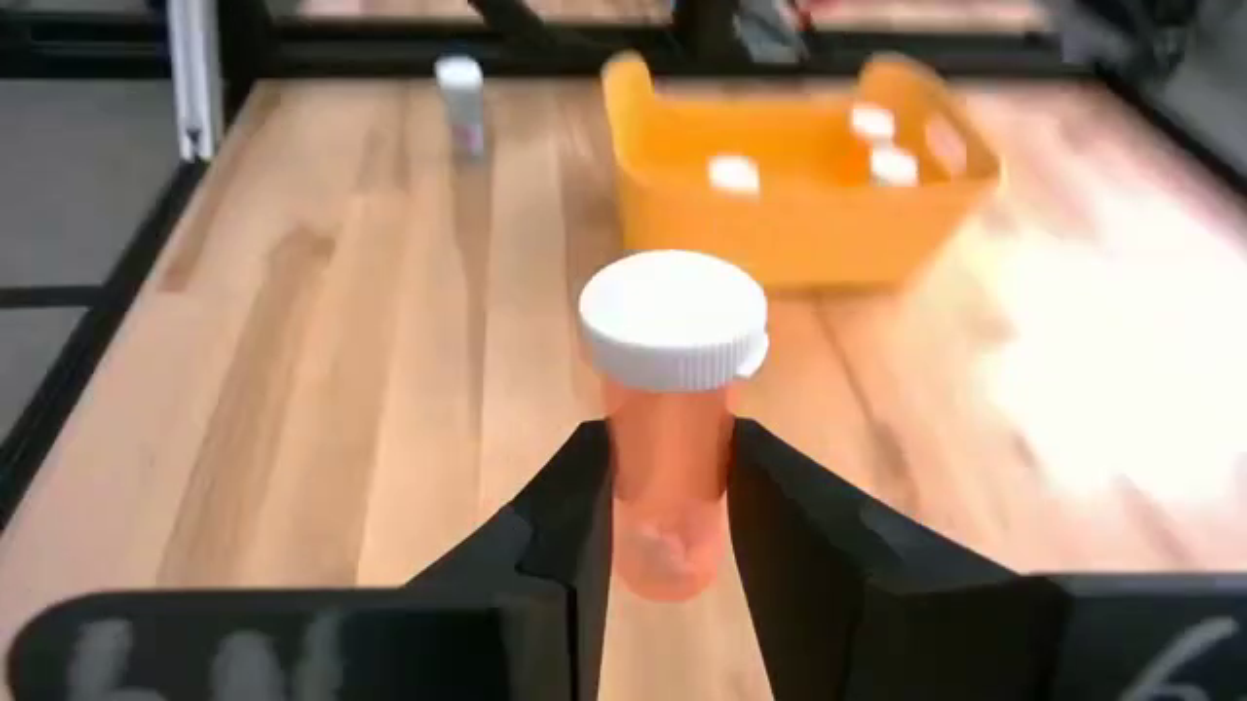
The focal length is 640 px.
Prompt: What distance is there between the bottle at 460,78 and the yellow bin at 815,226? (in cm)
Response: 23.7 cm.

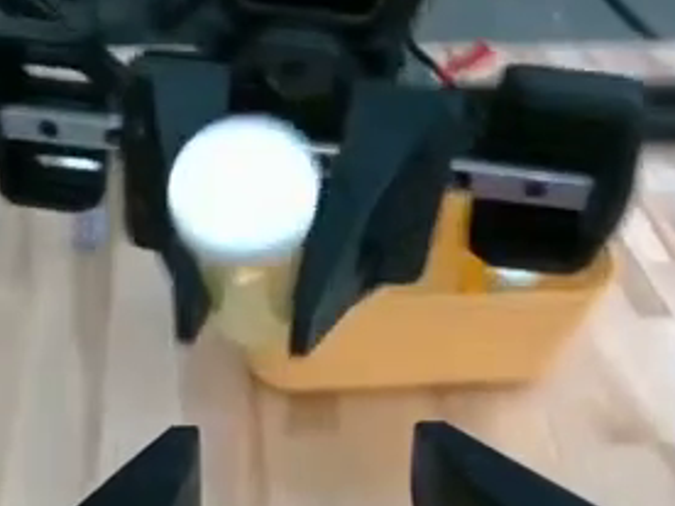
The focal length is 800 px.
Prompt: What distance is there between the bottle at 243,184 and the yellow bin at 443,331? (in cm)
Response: 28.3 cm.

